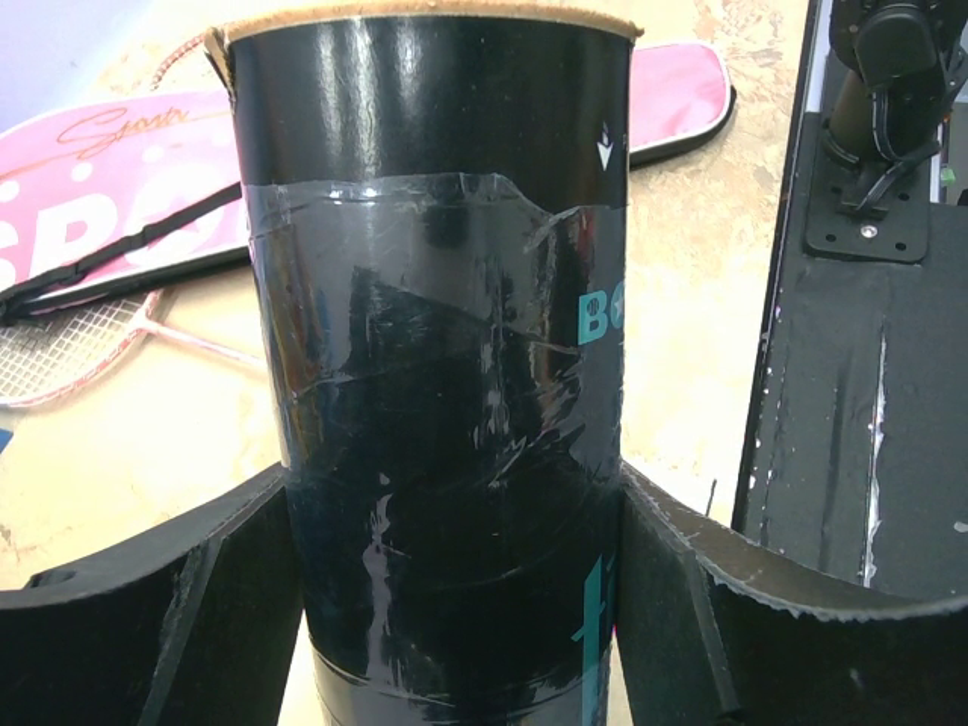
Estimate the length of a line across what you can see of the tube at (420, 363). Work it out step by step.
Actual span ≈ 5.9 cm
Edges: (269, 363), (623, 363)
Apparent span = 623 − 269 = 354 px
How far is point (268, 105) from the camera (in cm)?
8.0
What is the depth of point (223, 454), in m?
0.406
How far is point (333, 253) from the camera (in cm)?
8.1
